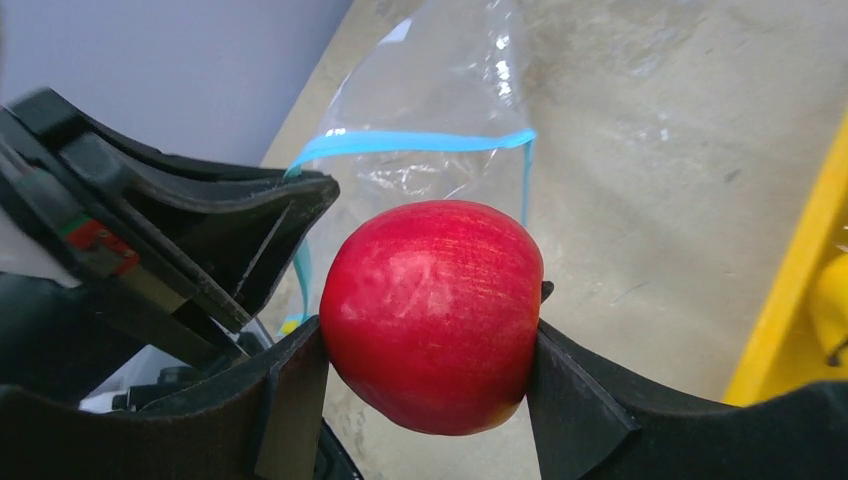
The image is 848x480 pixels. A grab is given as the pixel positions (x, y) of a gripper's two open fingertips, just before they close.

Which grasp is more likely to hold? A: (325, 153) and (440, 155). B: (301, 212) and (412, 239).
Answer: A

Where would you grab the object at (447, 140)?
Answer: [[370, 223], [381, 103]]

